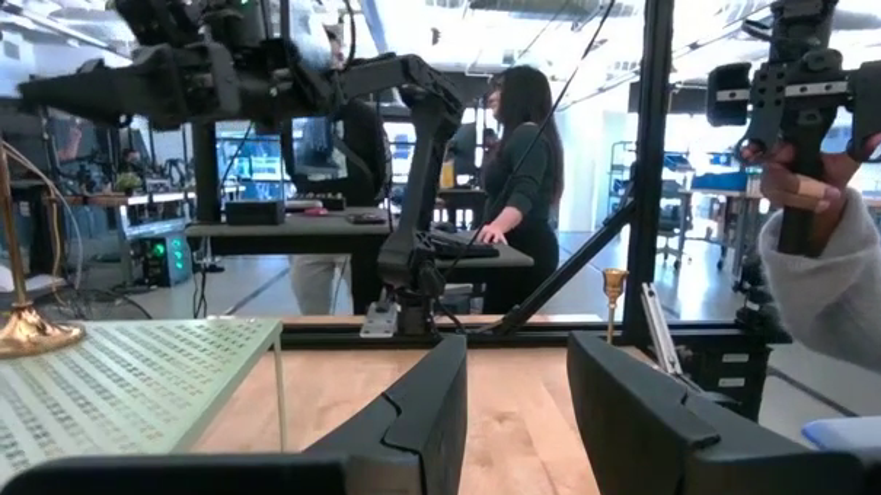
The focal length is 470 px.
Along the tool's pointing axis, how far past the tip is the candle stick holder at (x=31, y=335) in centimeters?
20.1 cm.
Please report the left/right offset of the candle stick holder at (x=31, y=335) from the gripper. I need it in centimeters.
Left by 32.7 cm.
